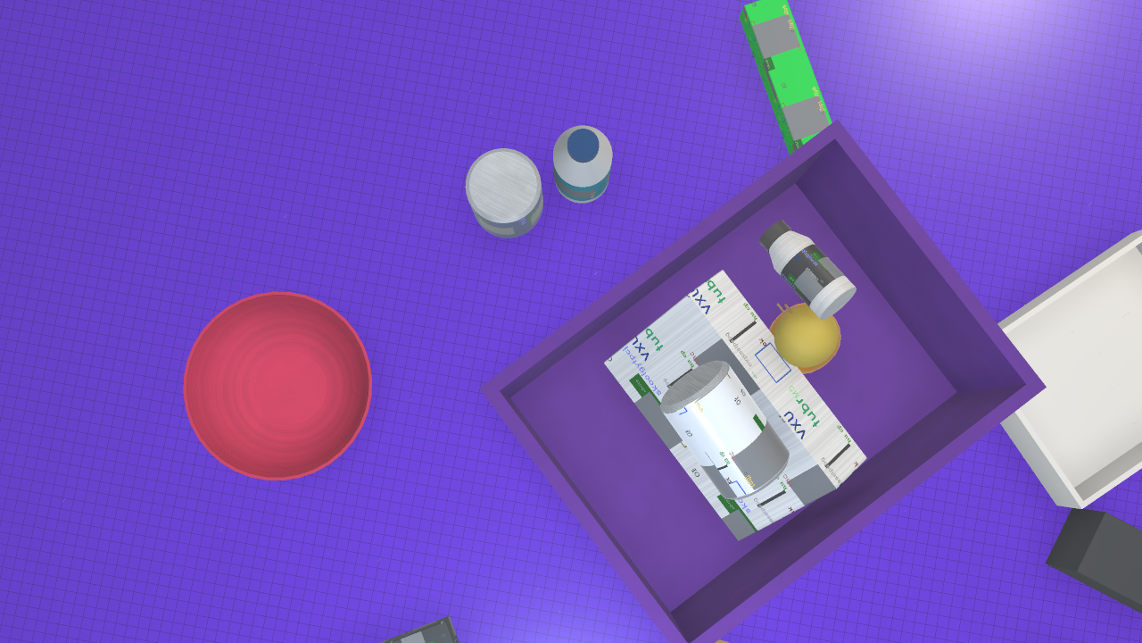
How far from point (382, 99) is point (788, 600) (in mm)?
673

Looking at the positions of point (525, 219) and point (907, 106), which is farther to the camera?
point (907, 106)

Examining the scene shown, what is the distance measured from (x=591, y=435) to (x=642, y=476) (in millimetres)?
67

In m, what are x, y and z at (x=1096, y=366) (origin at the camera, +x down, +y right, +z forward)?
(0.047, 0.546, 1.426)

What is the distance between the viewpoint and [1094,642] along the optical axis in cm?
140.5

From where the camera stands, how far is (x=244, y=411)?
1.417m

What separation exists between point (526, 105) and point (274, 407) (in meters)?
0.412

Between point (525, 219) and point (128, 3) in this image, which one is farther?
point (128, 3)

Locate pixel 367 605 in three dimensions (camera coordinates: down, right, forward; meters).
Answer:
(0.291, -0.209, 1.408)

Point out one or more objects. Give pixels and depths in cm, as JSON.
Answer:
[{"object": "bottle", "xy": [582, 163], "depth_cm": 130.6}]

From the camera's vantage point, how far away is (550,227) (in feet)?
4.727

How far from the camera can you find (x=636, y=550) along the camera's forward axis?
4.626 feet

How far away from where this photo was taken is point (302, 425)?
1.419 m

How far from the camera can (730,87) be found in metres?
1.453

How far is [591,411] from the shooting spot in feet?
4.665

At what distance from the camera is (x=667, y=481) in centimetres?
141.6

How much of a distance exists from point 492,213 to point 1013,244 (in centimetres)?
55.3
